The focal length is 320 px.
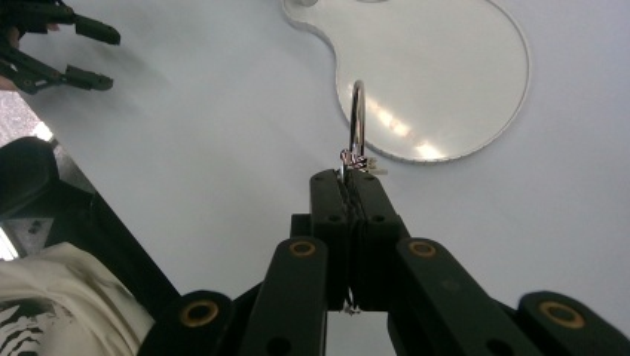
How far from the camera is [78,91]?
0.40 m

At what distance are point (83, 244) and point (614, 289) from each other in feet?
1.99

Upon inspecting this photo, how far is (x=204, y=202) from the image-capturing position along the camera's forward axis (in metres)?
0.34

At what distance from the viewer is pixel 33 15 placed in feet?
0.99

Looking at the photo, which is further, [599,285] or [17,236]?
[17,236]

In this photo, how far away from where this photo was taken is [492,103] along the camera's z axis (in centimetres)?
27.9

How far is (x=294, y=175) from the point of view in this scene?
32.5 cm

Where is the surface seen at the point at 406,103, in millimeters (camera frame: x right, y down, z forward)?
(84, -68, 296)

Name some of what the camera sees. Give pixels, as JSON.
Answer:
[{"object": "key ring", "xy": [357, 120]}]

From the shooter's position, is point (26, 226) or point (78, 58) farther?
point (26, 226)

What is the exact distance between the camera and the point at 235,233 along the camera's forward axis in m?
0.33

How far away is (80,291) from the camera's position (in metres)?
0.40

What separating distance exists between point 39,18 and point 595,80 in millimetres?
510

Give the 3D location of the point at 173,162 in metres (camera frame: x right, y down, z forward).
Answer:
(-0.157, -0.017, 0.358)

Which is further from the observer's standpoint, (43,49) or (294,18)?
(43,49)

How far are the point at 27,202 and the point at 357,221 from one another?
0.56 m

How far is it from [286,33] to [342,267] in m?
0.32

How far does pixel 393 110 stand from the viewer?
0.30 m
